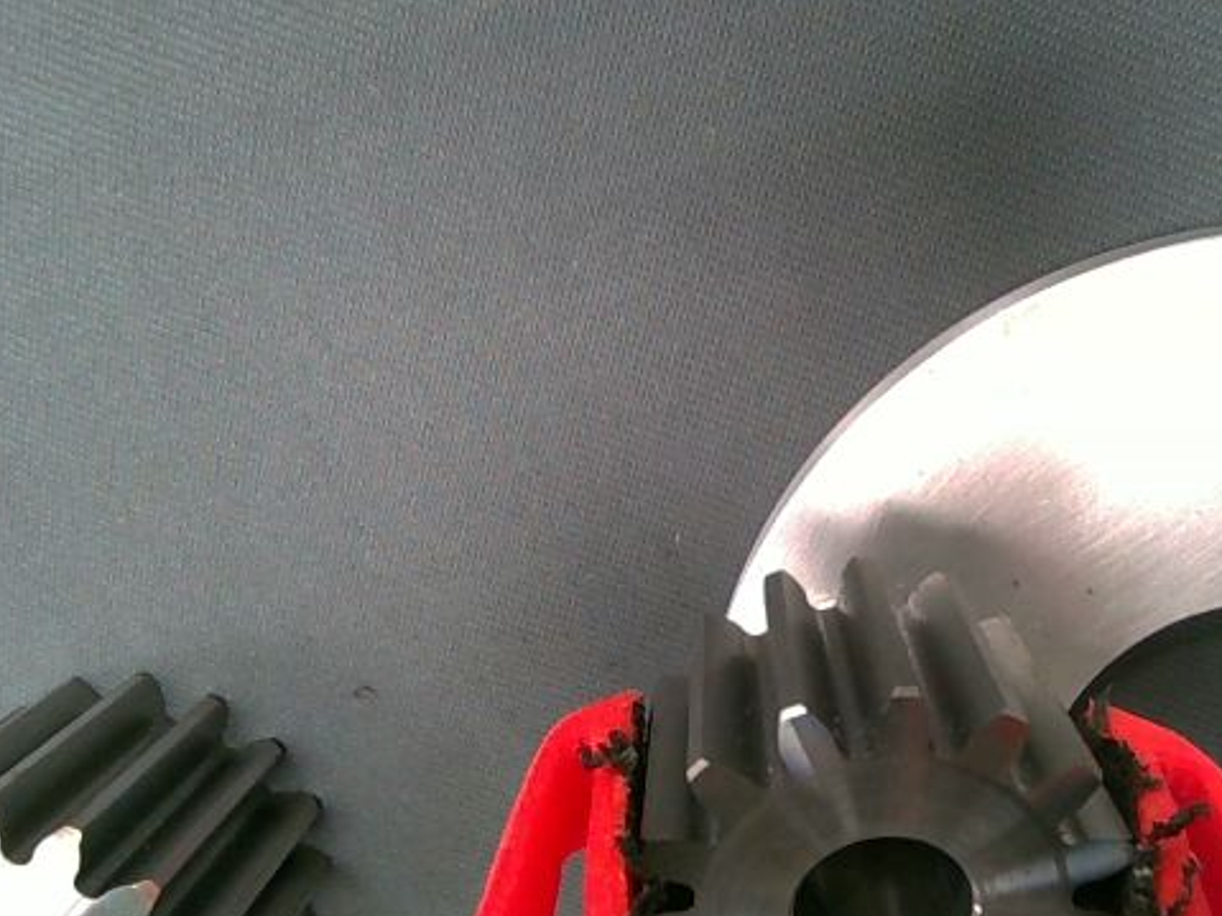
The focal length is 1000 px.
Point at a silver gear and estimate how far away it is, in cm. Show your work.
Location: (873, 866)
Edge pixels: (641, 831), (1121, 820)
Apparent size = √((1121 − 641)² + (831 − 820)²) = 480 px
True size ≈ 3.8 cm
Depth = focal length × true size ÷ apparent size = 1000 × 3.8 ÷ 480 = 7.9 cm
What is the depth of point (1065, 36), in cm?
10.7
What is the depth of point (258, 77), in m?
0.111
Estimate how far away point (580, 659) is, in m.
0.133
